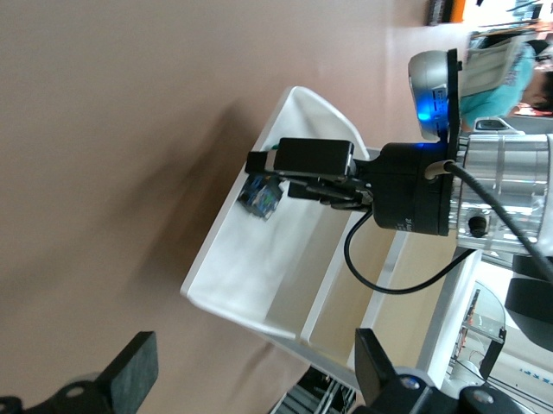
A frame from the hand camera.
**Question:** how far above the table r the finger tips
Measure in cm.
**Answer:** Roughly 24 cm

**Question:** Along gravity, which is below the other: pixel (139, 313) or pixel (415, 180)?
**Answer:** Pixel (139, 313)

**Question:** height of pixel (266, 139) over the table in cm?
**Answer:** Roughly 9 cm

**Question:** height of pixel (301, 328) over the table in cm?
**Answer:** Roughly 15 cm

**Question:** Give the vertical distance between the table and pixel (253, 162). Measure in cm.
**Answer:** Roughly 11 cm

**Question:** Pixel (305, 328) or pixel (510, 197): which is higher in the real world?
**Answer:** Pixel (510, 197)

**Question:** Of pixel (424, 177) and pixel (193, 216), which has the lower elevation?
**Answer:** Pixel (193, 216)

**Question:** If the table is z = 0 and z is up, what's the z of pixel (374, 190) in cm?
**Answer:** Roughly 22 cm

